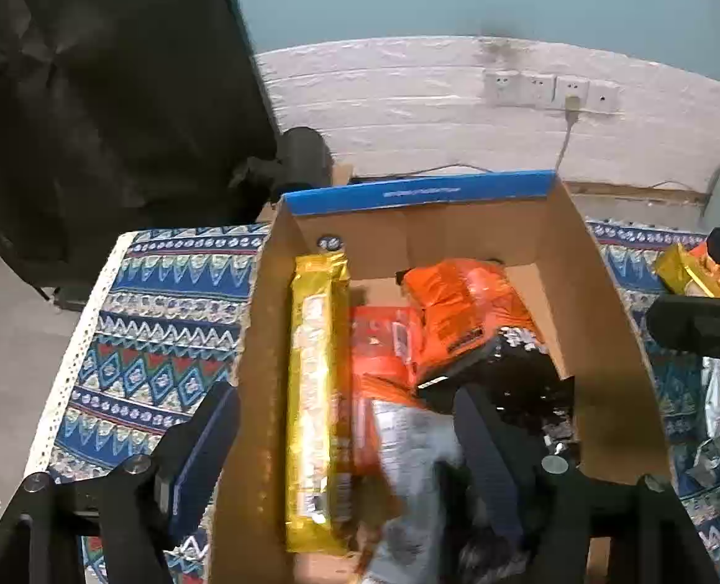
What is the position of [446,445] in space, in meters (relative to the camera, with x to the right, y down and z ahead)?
(0.049, 0.086, 0.199)

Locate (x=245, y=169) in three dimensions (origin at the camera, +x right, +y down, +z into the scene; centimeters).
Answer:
(-23.8, -25.5, 74.1)

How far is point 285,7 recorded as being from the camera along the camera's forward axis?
623 millimetres

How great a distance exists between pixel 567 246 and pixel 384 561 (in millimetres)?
250

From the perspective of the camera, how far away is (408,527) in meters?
0.178

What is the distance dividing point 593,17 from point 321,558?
0.975 m

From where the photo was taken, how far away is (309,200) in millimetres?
300

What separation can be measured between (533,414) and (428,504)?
92 millimetres

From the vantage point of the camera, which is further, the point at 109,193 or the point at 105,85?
the point at 109,193

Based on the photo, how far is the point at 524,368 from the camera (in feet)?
0.690

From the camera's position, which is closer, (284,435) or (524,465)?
(524,465)

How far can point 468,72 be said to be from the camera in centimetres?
71.0

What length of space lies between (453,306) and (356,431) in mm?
107

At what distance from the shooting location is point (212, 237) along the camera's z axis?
0.413 m

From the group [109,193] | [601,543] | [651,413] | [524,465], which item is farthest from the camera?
[109,193]

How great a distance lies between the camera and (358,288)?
0.366 m

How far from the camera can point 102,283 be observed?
40.6cm

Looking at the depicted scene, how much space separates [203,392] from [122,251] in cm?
24.5

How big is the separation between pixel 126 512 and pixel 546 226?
1.093 feet

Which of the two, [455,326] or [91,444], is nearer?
[455,326]

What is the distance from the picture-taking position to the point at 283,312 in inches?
10.81

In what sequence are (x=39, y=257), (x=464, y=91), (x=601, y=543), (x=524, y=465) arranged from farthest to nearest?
(x=464, y=91)
(x=39, y=257)
(x=601, y=543)
(x=524, y=465)

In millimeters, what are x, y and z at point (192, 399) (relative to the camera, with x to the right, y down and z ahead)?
(-157, 103, 327)
